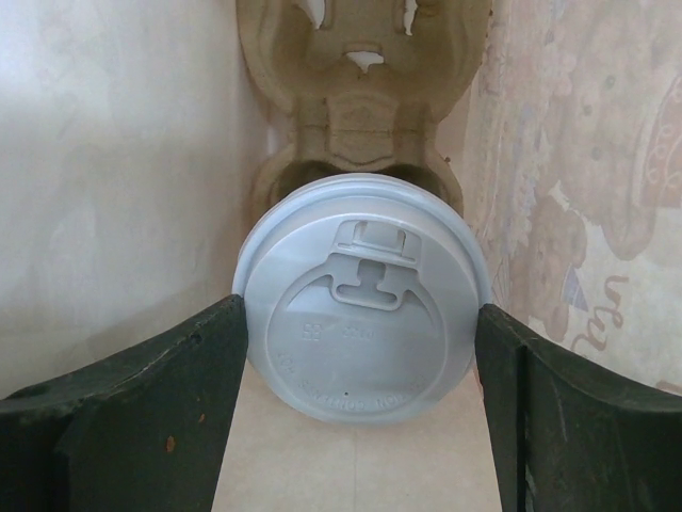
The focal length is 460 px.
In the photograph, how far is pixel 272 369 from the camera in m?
0.15

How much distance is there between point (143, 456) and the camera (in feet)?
0.29

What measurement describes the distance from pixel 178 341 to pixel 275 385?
2.20 inches

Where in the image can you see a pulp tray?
(358, 118)

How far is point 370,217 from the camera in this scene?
0.438 feet

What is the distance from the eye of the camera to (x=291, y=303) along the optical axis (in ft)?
0.48

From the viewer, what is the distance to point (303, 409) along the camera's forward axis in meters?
0.16

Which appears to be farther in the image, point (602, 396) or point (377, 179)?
point (377, 179)

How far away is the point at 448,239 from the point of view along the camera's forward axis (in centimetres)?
13.8

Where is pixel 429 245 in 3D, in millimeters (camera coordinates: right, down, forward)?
(27, -3, 135)

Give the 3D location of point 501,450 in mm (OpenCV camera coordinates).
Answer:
(41, 49, 113)

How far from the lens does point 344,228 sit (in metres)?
0.14

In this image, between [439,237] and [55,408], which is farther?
[439,237]

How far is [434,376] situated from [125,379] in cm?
9.7

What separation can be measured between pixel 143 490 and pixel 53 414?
0.03 metres

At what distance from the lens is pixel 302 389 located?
0.15 meters

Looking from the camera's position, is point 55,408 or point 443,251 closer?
point 55,408

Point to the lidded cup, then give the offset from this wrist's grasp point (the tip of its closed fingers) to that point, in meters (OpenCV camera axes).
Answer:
[358, 364], offset (-0.001, 0.019, 0.003)
